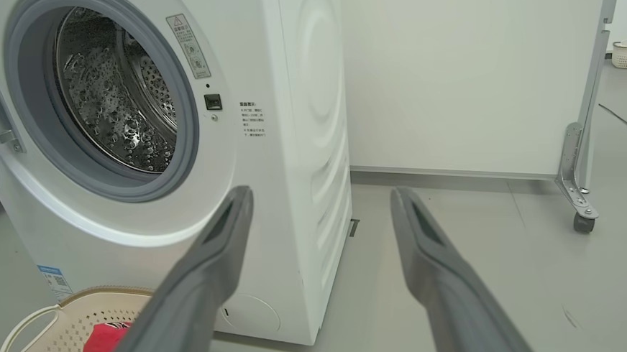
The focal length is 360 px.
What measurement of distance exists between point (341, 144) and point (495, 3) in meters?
0.47

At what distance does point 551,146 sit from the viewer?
0.94 metres

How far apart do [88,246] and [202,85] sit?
15.23 inches

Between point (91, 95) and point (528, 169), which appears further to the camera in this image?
point (528, 169)

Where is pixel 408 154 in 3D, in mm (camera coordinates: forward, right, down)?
(1055, 273, -64)

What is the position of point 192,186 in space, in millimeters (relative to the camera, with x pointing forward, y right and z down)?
(517, -181, 14)

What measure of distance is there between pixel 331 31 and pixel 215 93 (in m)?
0.33

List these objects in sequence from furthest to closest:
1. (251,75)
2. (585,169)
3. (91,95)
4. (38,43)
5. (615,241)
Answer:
(585,169)
(615,241)
(91,95)
(38,43)
(251,75)

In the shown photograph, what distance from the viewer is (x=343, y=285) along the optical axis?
0.77 m

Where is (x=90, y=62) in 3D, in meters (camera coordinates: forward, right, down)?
(0.655, -0.420, -0.214)

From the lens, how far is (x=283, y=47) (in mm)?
428

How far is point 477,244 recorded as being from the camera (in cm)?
86.0

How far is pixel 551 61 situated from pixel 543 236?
0.42 m

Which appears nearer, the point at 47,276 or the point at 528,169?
the point at 47,276

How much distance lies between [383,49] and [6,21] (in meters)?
0.77

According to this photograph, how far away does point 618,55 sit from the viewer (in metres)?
2.25

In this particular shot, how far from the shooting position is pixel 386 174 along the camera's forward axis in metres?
1.22

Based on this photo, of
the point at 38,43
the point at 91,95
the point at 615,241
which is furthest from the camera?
the point at 615,241

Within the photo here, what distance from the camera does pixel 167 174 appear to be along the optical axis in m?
0.51

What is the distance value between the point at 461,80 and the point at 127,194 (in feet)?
2.65

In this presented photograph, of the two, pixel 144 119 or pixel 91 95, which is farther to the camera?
pixel 144 119

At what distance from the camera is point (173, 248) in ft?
1.82

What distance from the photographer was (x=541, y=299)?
69.1 centimetres
